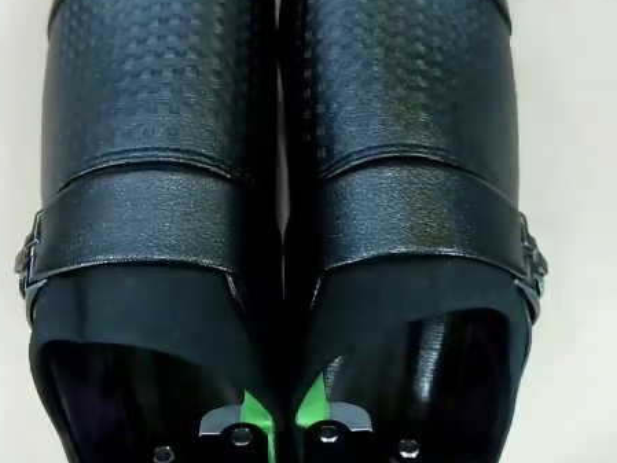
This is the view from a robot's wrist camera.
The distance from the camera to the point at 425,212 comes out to 0.114 m.
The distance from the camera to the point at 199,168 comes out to 0.117 m.
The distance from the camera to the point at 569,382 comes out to 0.273 m.
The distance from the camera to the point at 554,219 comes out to 0.243 m.
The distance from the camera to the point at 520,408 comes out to 0.275 m.
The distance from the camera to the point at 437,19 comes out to 0.128 m.
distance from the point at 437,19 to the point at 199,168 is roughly 0.077 m
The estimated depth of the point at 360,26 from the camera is 0.129 m.
